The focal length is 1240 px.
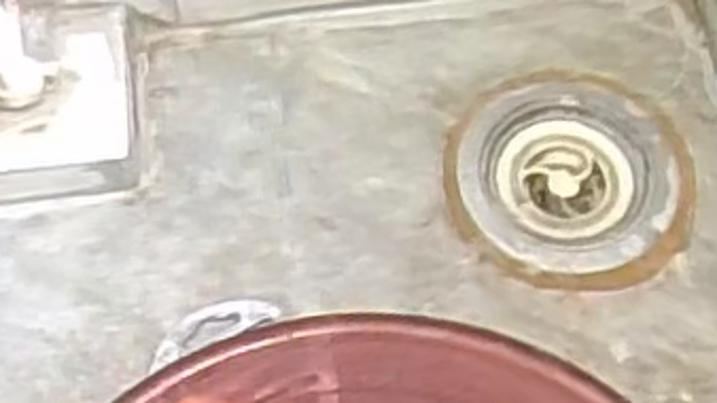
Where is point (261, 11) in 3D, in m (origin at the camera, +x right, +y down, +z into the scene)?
(-0.057, -0.112, 0.725)

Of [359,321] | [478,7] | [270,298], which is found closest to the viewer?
[359,321]

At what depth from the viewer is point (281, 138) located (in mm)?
701

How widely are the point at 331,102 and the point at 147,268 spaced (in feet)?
0.469

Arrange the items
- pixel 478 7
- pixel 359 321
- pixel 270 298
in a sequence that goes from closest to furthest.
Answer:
pixel 359 321
pixel 270 298
pixel 478 7

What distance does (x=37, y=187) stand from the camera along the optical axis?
25.51 inches

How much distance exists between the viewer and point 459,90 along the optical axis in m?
0.709

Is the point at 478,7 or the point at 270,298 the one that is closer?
the point at 270,298

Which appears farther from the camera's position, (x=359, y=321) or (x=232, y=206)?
(x=232, y=206)

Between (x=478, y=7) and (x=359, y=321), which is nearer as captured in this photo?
(x=359, y=321)

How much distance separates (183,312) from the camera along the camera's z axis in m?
0.647

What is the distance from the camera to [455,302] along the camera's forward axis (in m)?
0.654

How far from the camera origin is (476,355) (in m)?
0.524

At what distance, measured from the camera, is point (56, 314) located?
2.125 feet

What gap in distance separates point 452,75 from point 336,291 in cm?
14.9

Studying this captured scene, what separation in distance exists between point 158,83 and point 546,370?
1.035 ft

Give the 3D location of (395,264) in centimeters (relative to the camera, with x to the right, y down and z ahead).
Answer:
(2.0, 3.3, 66.5)

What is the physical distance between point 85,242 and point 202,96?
0.109m

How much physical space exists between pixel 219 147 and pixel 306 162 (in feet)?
0.164

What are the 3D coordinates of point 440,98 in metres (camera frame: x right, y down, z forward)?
(0.047, -0.059, 0.708)

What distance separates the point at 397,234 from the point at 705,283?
164 millimetres

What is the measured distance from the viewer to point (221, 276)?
65.8 cm

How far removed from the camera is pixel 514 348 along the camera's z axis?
0.513 meters
